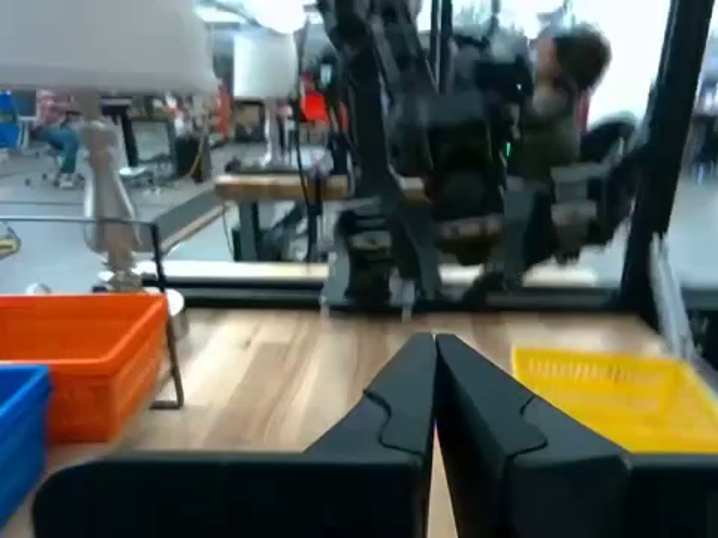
(1) Please tell me the depth of point (x=280, y=208) as seen from the camera. Answer in a sentence.
Solution: Its depth is about 196.9 centimeters.
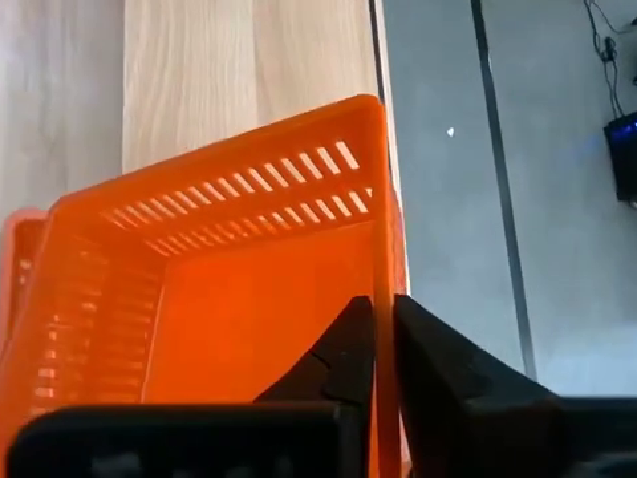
(2) Please tell me the depth of point (x=31, y=113) as seen from the camera. Answer in a sentence.
Solution: Its depth is about 28.2 centimeters.
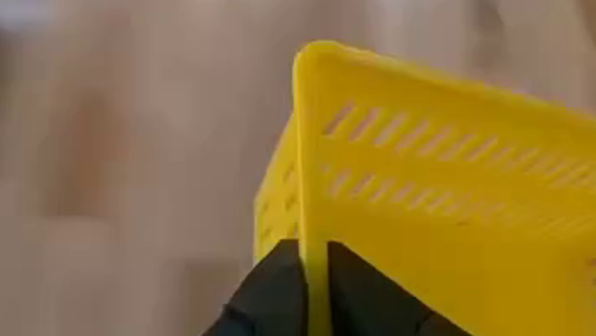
(3) Please tell me the depth of point (x=192, y=236) as seen from the camera. Answer in a sentence.
Solution: Its depth is about 24.0 centimeters.
